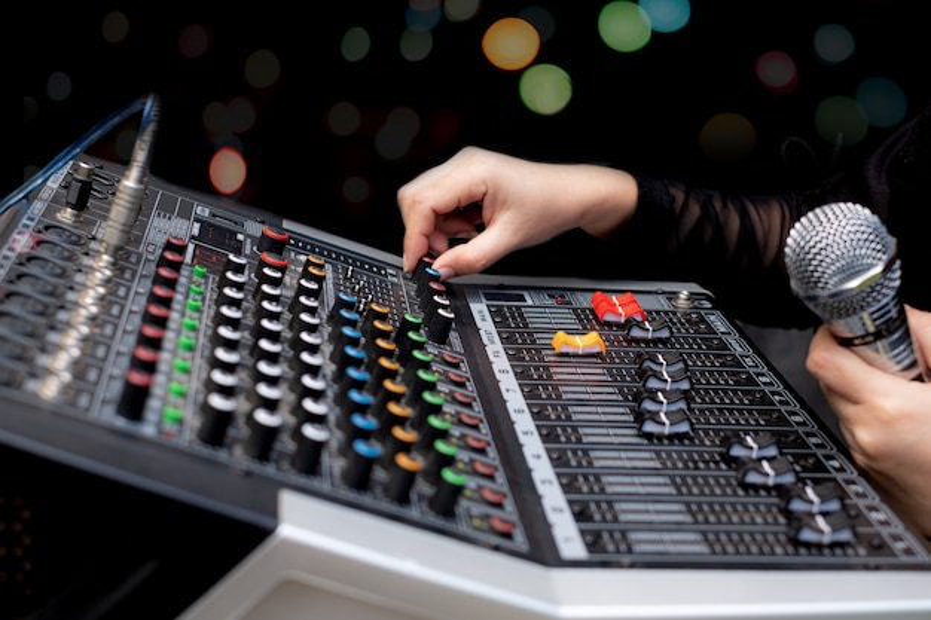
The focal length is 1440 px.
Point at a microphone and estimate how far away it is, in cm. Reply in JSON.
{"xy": [852, 283], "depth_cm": 63.3}
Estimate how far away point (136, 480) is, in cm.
54.0
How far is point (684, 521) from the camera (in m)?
0.626
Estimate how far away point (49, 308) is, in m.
0.602
